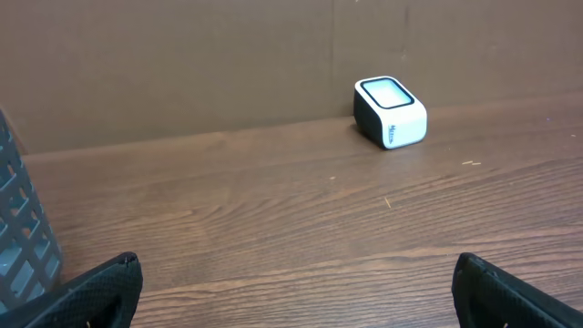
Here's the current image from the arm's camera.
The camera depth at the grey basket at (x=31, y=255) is 9.2 inches.
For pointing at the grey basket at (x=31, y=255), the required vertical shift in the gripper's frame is down.
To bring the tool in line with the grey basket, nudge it left.
